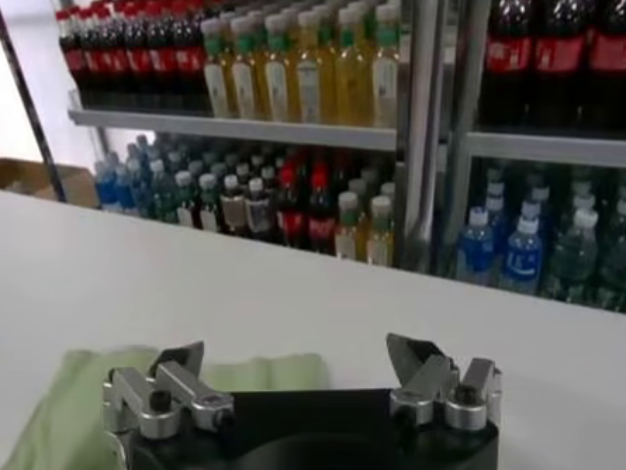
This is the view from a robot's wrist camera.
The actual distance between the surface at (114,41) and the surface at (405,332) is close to 1.017 m.
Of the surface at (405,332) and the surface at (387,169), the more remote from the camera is the surface at (387,169).
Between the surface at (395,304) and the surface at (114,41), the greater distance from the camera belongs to the surface at (114,41).
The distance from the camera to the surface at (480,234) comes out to 0.849 m.
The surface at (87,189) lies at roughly 2.161 m from the camera.
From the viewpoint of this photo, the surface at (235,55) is 0.938 m away.
